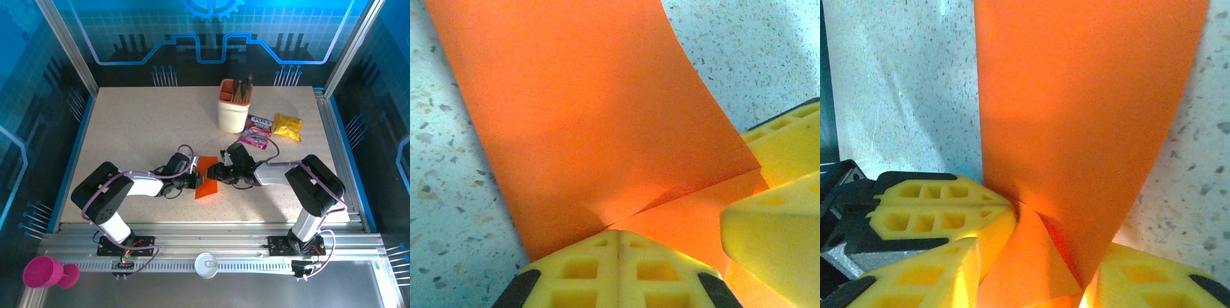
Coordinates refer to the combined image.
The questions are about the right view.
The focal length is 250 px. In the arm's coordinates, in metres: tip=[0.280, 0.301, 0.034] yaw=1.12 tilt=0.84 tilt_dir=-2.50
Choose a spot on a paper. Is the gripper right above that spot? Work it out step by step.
Paper: at (1088, 97)
Spot straight below the gripper: (1066, 232)
Gap right in the image ≈ 0.012 m
Gap up in the image ≈ 0.056 m
Image right, in the arm's axes = (cos(yaw), sin(yaw)) = (cos(1.12), sin(1.12)) = (0.436, 0.900)
Image up, in the arm's axes = (-sin(yaw), cos(yaw)) = (-0.900, 0.436)
Move = gap right × image right + gap up × image up = 0.012 × (0.436, 0.900) + 0.056 × (-0.900, 0.436) = (-0.045, 0.035) m
Goal = tip + move = (0.280, 0.301) + (-0.045, 0.035) = (0.235, 0.336) m
Length of the move = √((-0.045)² + 0.035²) = 0.057 m
Lined up (within 0.02 m)? 0.057 ≥ 0.02, so no
